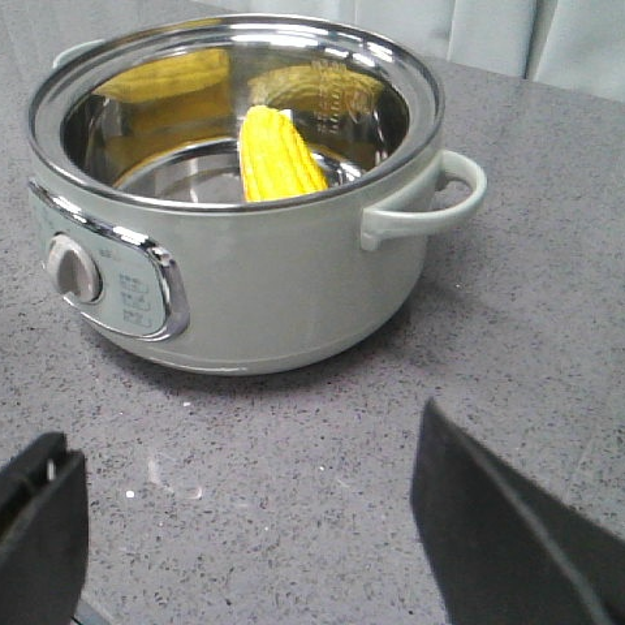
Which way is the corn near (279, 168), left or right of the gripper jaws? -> I'd say right.
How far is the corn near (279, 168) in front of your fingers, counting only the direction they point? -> The corn near (279, 168): 0.295 m.
